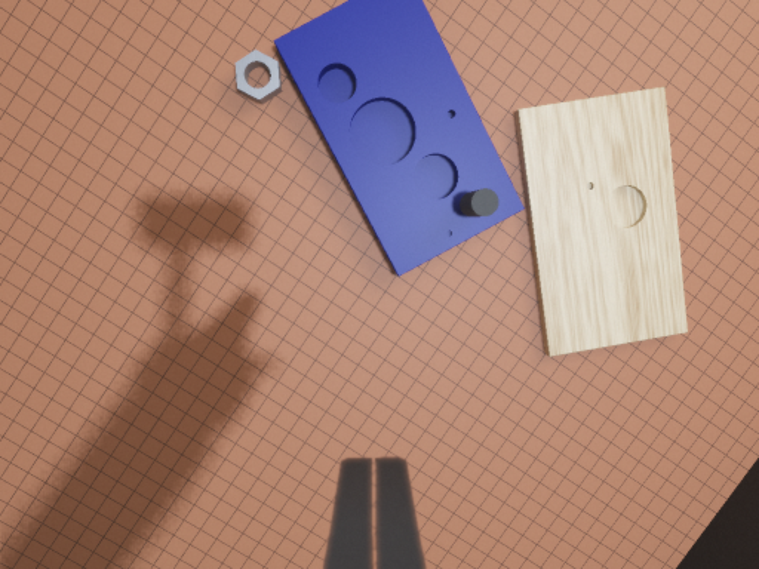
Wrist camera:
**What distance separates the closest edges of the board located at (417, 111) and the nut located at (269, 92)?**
4 millimeters

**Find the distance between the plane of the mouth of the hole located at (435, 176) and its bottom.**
12 millimeters

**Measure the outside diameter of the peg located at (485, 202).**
20 millimeters

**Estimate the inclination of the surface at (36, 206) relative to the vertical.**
90°

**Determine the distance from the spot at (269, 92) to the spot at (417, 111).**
115 millimeters

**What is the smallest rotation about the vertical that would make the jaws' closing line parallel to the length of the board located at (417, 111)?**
62°

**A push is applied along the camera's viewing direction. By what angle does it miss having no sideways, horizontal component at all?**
7°

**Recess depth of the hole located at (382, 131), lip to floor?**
13 millimeters

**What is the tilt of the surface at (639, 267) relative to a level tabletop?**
0°

